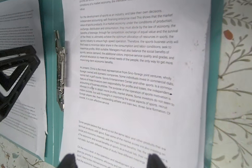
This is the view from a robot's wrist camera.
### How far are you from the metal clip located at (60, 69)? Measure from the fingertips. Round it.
roughly 22 cm

